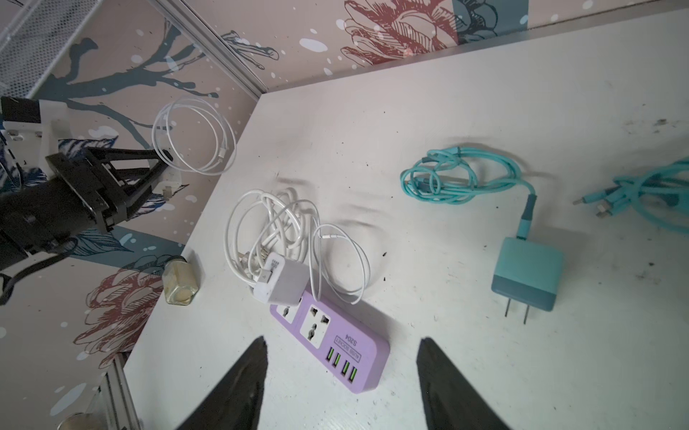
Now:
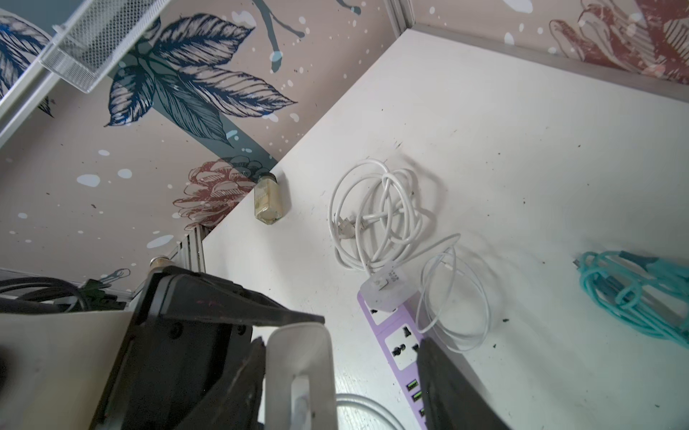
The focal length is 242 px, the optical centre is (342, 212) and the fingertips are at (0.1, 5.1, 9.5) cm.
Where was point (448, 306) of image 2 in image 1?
[345, 272]
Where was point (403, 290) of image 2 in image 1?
[289, 272]
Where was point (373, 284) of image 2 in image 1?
[262, 283]
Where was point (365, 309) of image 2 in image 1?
[279, 316]
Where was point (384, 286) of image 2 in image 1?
[269, 277]
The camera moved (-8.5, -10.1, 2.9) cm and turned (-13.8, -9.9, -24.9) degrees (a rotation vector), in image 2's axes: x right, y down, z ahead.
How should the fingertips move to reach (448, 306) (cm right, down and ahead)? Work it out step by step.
Match in image 1: (345, 272)
Lens distortion: small
Corrected for the turn = (345, 272) rotated by (13.8, 9.9, 24.9) degrees = (373, 219)
Disparity in y = 219 - 306 = -87 px
Pixels from centre = 219 - 212 = 7 px
Depth = (focal length · move down - pixels from centre · move ahead) / disparity = (242 · (-10.1) - 7 · 2.9) / (-87) = (-2444.2 - 20.3) / (-87) = -2464.5 / (-87) = 28.3 cm
Right of the camera ≈ 12.4 cm
Down from the camera ≈ 10.3 cm
From the fingertips = (right, down, depth) - fingertips = (12.4, 10.3, 28.3) - (0.1, 5.1, 9.5) = (12.3, 5.2, 18.8) cm
Would closing now pinch that exact spot? no
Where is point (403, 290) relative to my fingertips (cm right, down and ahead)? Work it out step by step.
Match in image 1: (289, 272)
Lens distortion: small
Corrected for the turn = (289, 272) rotated by (13.8, 9.9, 24.9) degrees = (324, 196)
Disparity in y = 196 - 290 = -94 px
Pixels from centre = 196 - 212 = -16 px
Depth = (focal length · move down - pixels from centre · move ahead) / disparity = (242 · (-10.1) - (-16) · 2.9) / (-94) = (-2444.2 - (-46.4)) / (-94) = -2397.8 / (-94) = 25.5 cm
Right of the camera ≈ 6.4 cm
Down from the camera ≈ 7.6 cm
From the fingertips = (right, down, depth) - fingertips = (6.4, 7.6, 25.5) - (0.1, 5.1, 9.5) = (6.3, 2.5, 16.0) cm
Would closing now pinch that exact spot? no
